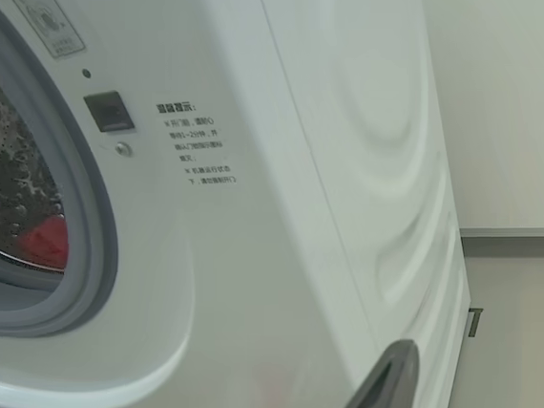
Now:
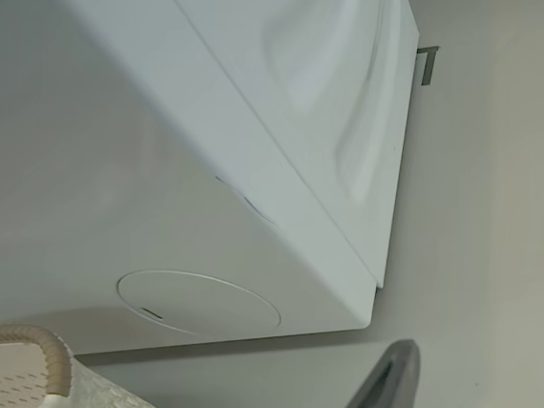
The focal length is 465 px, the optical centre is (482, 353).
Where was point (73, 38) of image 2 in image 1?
[329, 366]
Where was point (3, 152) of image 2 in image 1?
[246, 402]
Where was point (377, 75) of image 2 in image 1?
[445, 339]
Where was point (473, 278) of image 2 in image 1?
out of view
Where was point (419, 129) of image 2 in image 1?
[464, 370]
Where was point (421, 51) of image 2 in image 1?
[470, 310]
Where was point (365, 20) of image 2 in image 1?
[443, 307]
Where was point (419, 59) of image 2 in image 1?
[468, 316]
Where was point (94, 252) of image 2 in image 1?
out of view
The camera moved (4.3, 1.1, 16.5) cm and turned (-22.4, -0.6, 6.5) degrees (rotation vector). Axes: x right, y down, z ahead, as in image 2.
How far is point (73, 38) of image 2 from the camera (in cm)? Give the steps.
In image 1: (329, 366)
Lens distortion: too large to triangulate
Depth ≈ 17.9 cm
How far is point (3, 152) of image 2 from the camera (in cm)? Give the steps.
In image 1: (246, 402)
Lens distortion: too large to triangulate
Depth ≈ 22.7 cm
